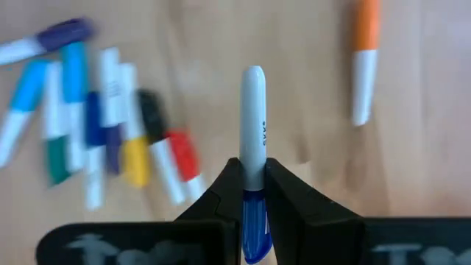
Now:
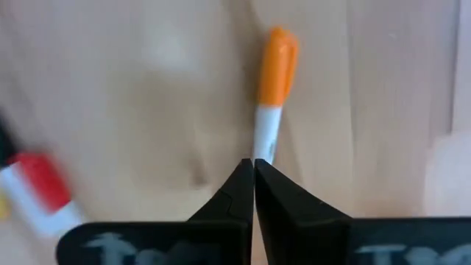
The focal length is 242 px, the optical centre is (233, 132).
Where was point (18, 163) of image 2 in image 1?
[169, 138]
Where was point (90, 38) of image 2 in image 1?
[238, 44]
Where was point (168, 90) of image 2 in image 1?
[289, 84]
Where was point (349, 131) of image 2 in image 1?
[422, 118]
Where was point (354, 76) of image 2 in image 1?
[427, 75]
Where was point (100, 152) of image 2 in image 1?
[228, 132]
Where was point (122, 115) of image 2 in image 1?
hidden
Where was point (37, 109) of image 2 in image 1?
[187, 96]
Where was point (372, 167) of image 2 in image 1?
[439, 148]
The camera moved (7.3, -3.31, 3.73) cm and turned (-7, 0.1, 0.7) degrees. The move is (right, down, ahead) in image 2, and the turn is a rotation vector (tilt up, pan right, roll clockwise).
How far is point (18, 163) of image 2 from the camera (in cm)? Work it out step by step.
Same point in image 1: (169, 138)
Lens distortion: small
Without the rotation = (169, 138) rotated by (7, -0.1, -0.7) degrees = (168, 109)
Parallax in x = 168 - 18 = 150 px
Pixels from centre = 168 - 233 = -65 px
Depth = (focal length * move right - pixels from centre * move ahead) / parallax = (242 * 7.3 - (-65) * 3.73) / 150 = (1766.6 - (-242.45)) / 150 = 2009.05 / 150 = 13.4 cm
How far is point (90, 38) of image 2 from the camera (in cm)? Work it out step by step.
Same point in image 1: (238, 44)
Lens distortion: small
Without the rotation = (238, 44) rotated by (7, -0.1, -0.7) degrees = (237, 9)
Parallax in x = 237 - 90 = 147 px
Pixels from centre = 237 - 233 = 4 px
Depth = (focal length * move right - pixels from centre * move ahead) / parallax = (242 * 7.3 - 4 * 3.73) / 147 = (1766.6 - 14.92) / 147 = 1751.68 / 147 = 11.9 cm
